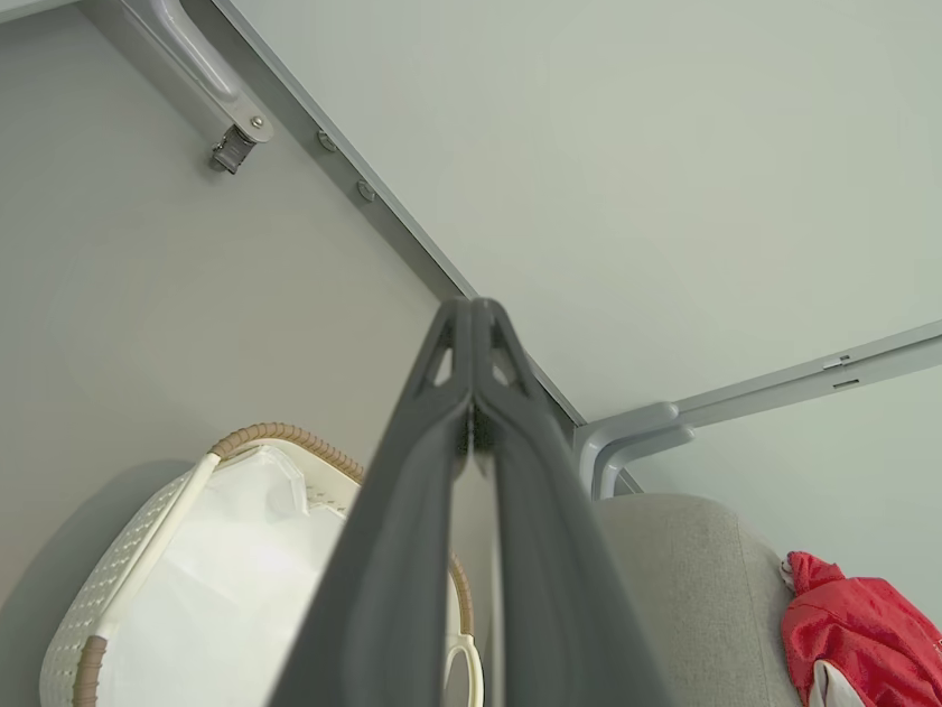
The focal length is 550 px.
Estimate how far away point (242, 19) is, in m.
0.720
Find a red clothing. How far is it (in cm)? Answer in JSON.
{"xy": [868, 639], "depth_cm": 52.9}
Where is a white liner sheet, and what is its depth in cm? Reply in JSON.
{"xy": [230, 585], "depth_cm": 45.4}
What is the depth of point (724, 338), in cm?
85.8
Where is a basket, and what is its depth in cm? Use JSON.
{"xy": [122, 601], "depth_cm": 31.4}
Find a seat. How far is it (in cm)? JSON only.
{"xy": [688, 596], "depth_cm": 60.9}
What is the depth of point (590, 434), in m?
1.030
